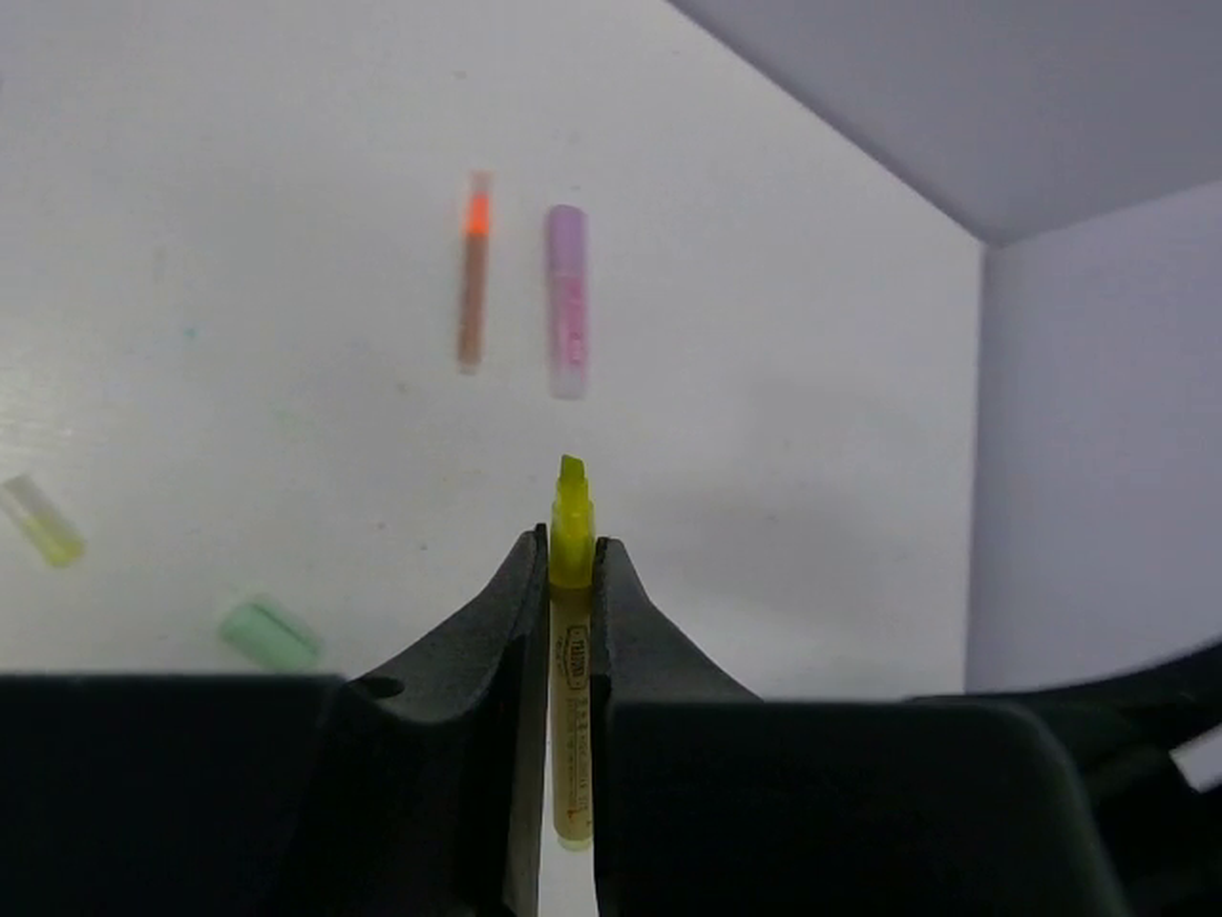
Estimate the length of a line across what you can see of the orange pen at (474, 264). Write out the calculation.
True size ≈ 12.2 cm
Edges: (468, 371), (481, 173)
Apparent size = √((481 − 468)² + (371 − 173)²) = 198 px
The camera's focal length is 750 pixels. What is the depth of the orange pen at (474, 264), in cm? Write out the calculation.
Depth = focal length × true size / apparent size = 750 × 12.2 / 198 = 46.2 cm
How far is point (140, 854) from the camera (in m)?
0.031
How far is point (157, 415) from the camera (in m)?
0.338
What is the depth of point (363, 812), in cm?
4.7
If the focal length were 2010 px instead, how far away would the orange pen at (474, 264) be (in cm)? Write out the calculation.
Depth = focal length × true size / apparent size = 2010 × 12.2 / 198 = 123.8 cm
